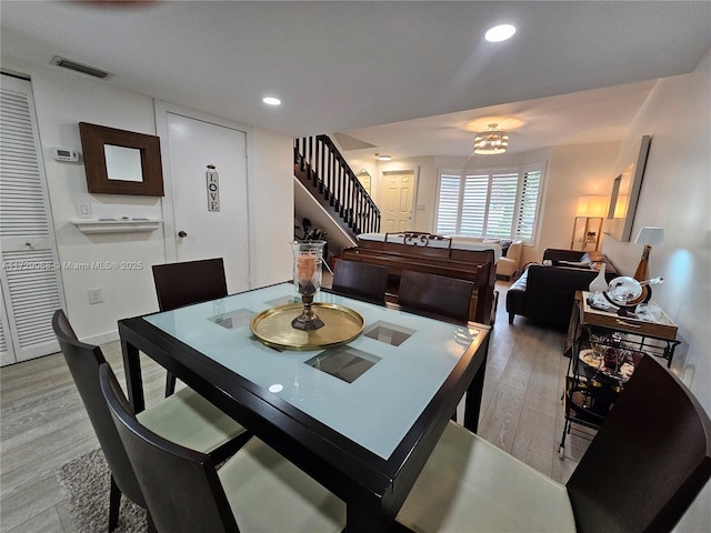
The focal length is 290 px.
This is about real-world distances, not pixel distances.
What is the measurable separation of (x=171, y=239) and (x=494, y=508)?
3.24 metres

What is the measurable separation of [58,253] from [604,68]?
420 cm

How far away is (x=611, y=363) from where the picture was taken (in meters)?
1.71

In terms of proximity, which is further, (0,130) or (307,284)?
(0,130)

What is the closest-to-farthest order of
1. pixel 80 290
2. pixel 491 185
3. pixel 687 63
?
pixel 687 63, pixel 80 290, pixel 491 185

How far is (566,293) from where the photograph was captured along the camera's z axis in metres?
2.96

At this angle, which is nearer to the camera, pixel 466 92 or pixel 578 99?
pixel 466 92

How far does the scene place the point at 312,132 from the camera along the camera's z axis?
3.61 metres

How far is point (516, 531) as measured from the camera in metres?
0.77

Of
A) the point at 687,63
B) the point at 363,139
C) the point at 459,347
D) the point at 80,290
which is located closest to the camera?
the point at 459,347

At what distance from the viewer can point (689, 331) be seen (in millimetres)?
1501

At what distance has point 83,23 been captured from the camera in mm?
1583

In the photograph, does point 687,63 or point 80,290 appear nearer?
point 687,63

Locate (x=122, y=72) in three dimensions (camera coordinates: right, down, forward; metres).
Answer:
(-1.73, -1.44, 2.15)

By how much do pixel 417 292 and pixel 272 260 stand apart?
8.86 ft

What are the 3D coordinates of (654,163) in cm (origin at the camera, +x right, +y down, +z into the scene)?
(262, -90, 254)

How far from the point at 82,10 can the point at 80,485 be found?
2319 millimetres

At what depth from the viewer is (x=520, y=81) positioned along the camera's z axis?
2.09 meters

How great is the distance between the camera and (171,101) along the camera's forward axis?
8.99 ft

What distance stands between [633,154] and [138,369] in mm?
4785

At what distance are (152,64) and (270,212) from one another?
1955 mm

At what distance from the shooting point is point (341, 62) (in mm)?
1891

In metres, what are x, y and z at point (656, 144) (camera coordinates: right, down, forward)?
(2.68, -1.08, 2.59)
